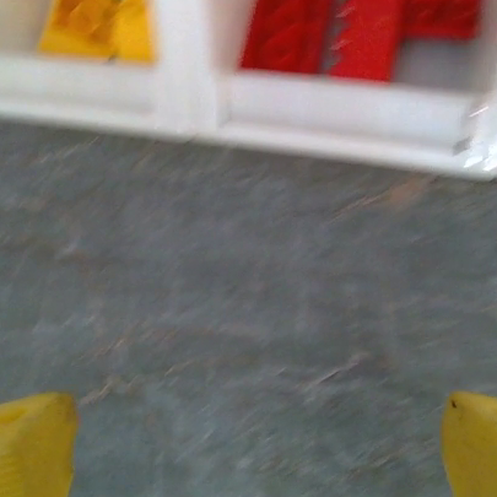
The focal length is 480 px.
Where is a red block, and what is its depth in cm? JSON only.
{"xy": [292, 17], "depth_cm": 21.2}
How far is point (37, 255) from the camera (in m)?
0.23
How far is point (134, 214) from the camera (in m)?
0.23
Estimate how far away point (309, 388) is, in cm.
19.2
